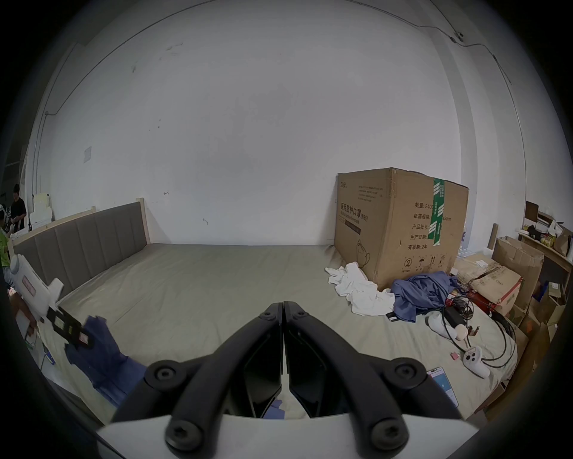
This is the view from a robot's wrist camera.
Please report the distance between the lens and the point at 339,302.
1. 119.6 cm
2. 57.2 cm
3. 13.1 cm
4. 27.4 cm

2

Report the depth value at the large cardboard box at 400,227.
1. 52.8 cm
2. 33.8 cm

1

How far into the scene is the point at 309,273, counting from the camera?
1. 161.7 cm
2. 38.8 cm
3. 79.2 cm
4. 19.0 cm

3

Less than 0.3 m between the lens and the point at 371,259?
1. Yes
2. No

2

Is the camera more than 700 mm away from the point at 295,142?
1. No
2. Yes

2

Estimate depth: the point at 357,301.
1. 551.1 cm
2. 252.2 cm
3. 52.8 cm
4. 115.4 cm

3

